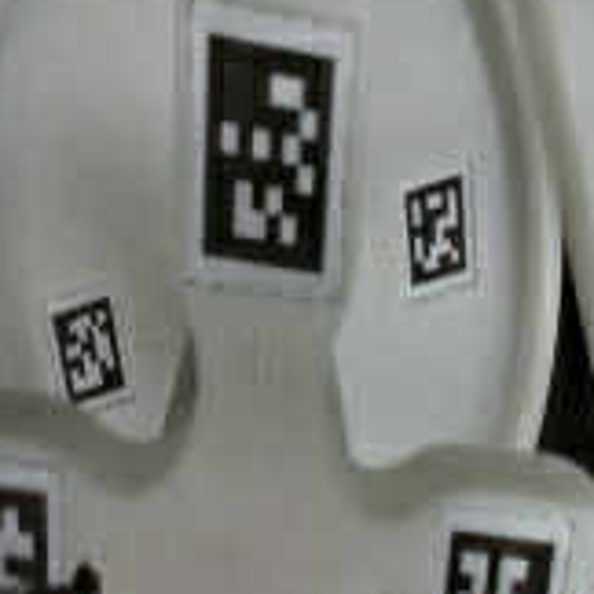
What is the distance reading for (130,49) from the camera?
0.191 metres

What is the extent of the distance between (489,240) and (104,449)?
14.7 centimetres

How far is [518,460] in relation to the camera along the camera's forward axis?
112 mm

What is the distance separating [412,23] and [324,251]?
0.112 m

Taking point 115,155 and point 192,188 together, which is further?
point 115,155

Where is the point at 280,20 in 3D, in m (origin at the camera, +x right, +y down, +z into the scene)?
(-0.002, -0.024, 0.089)

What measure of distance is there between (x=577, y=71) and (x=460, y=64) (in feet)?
0.121

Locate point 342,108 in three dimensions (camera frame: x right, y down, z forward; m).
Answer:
(0.007, -0.017, 0.091)

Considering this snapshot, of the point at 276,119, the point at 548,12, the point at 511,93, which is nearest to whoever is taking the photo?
the point at 276,119

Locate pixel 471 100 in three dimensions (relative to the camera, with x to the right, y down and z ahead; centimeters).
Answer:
(5.9, -3.7, 19.5)

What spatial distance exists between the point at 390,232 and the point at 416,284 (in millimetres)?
15

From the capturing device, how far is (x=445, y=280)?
20.7 cm

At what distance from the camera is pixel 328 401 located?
0.098 meters

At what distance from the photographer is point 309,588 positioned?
0.104m

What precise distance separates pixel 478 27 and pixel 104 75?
122 millimetres

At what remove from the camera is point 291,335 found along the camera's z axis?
0.096 meters

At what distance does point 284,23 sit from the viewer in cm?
8.9

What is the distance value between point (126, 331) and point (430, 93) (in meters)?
0.116

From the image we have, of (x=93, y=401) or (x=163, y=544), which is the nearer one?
(x=163, y=544)

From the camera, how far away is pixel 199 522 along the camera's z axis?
0.101 metres

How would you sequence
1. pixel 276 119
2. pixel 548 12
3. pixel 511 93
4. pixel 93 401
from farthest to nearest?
1. pixel 93 401
2. pixel 511 93
3. pixel 548 12
4. pixel 276 119

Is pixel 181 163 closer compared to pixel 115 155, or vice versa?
pixel 181 163

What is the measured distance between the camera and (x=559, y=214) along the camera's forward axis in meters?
0.193
